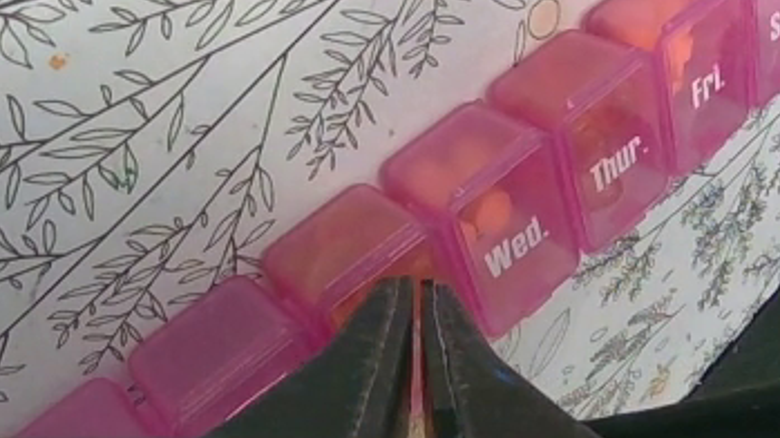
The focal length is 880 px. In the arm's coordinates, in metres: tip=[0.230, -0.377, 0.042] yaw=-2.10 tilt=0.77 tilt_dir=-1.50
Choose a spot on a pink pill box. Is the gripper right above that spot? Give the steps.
Pink pill box: pixel (479, 175)
Going straight down, the gripper lands at: (412, 299)
Error right in the image ≈ 0.020 m
Error up in the image ≈ 0.015 m
Image right, in the arm's axes = (cos(yaw), sin(yaw)) = (cos(-2.10), sin(-2.10)) = (-0.505, -0.863)
Image up, in the arm's axes = (-sin(yaw), cos(yaw)) = (0.863, -0.505)
Move = error right × image right + error up × image up = 0.020 × (-0.505, -0.863) + 0.015 × (0.863, -0.505) = (0.003, -0.025) m
Target = tip + move = (0.230, -0.377) + (0.003, -0.025) = (0.233, -0.402) m
Length of the move = √(0.003² + (-0.025)²) = 0.025 m
Lined up (within 0.02 m)? 0.025 ≥ 0.02, so no
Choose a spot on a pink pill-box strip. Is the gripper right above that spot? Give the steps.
Pink pill-box strip: pixel (539, 173)
Going straight down, the gripper lands at: (412, 299)
Error right in the image ≈ 0.033 m
Error up in the image ≈ 0.013 m
Image right, in the arm's axes = (cos(yaw), sin(yaw)) = (cos(-2.10), sin(-2.10)) = (-0.505, -0.863)
Image up, in the arm's axes = (-sin(yaw), cos(yaw)) = (0.863, -0.505)
Move = error right × image right + error up × image up = 0.033 × (-0.505, -0.863) + 0.013 × (0.863, -0.505) = (-0.005, -0.035) m
Target = tip + move = (0.230, -0.377) + (-0.005, -0.035) = (0.225, -0.412) m
Length of the move = √((-0.005)² + (-0.035)²) = 0.035 m
Lined up (within 0.02 m)? 0.035 ≥ 0.02, so no
